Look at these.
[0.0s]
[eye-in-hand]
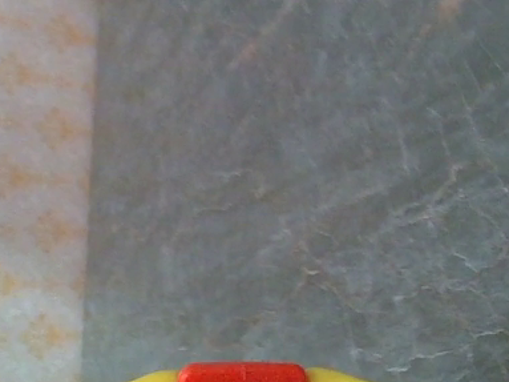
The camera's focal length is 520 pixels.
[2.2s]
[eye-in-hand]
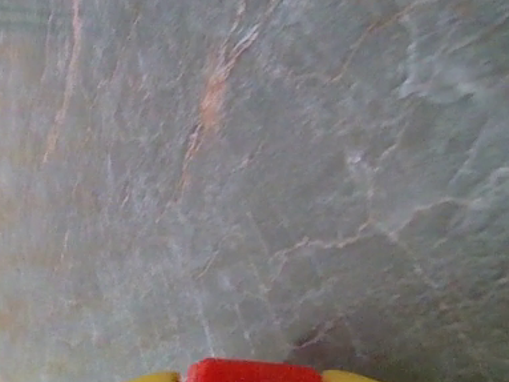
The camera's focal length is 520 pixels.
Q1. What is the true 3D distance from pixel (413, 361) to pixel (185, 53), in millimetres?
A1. roughly 97mm

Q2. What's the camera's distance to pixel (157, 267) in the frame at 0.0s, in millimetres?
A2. roughly 459mm

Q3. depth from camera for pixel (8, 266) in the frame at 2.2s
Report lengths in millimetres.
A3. roughly 426mm

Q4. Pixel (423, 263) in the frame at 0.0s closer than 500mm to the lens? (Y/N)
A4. Y

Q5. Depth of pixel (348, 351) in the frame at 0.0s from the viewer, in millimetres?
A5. roughly 252mm

